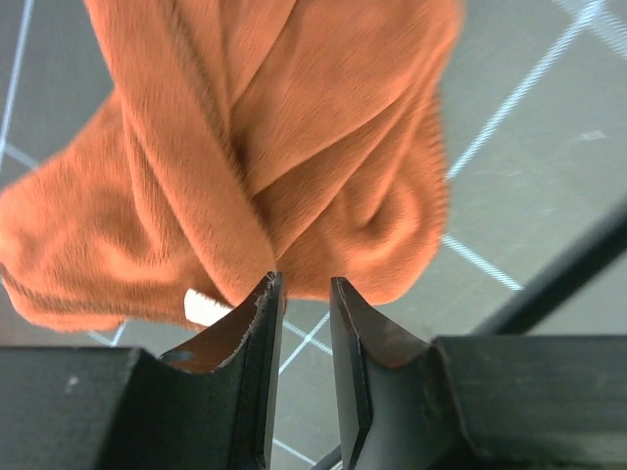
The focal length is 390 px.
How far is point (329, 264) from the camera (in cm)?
19.1
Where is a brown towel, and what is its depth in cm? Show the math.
Position in the image: (265, 137)
Opposite edges: (44, 165), (444, 165)
Span in the image = 444 − 44 = 400 px
True span ≈ 18.3 cm
Distance = focal length × true span ÷ span in the image = 390 × 18.3 ÷ 400 = 17.8 cm
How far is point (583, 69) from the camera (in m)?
0.158
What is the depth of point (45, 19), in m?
0.187
